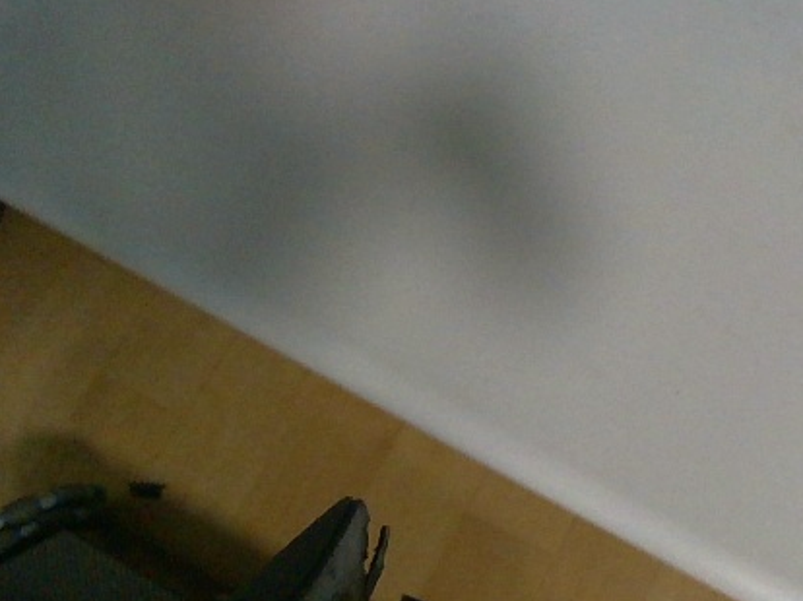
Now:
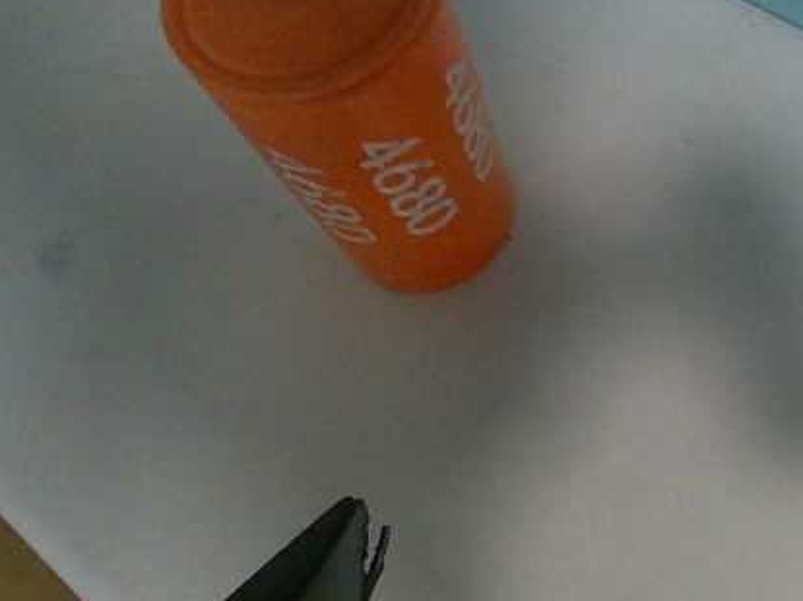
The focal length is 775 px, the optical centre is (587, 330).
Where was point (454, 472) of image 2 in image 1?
[316, 86]
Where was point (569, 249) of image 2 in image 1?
out of view
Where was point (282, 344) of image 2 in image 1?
[167, 17]
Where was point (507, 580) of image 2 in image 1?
[364, 148]
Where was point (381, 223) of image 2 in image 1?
out of view
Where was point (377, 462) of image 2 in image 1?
[257, 87]
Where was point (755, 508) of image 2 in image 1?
[528, 84]
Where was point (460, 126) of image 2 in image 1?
out of view
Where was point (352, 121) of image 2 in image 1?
out of view
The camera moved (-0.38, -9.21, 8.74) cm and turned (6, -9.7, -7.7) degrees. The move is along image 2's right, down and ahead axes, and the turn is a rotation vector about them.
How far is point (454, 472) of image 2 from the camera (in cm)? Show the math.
Match in image 1: (316, 86)
Lens distortion: small
Corrected for the turn = (316, 86) rotated by (-6, 9.7, 7.7) degrees = (488, 157)
Shift in y = 157 - 472 = -315 px
Pixels from centre = 157 - 330 = -173 px
Depth = (focal length × move down - pixels from centre × move ahead) / shift = (775 × (-9.21) - (-173) × 8.74) / (-315) = (-7137.75 - (-1512.02)) / (-315) = -5625.73 / (-315) = 17.9 cm
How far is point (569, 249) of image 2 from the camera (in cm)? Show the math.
Match in image 1: out of view, so can't triangulate
Estimated depth ≈ 19.4 cm
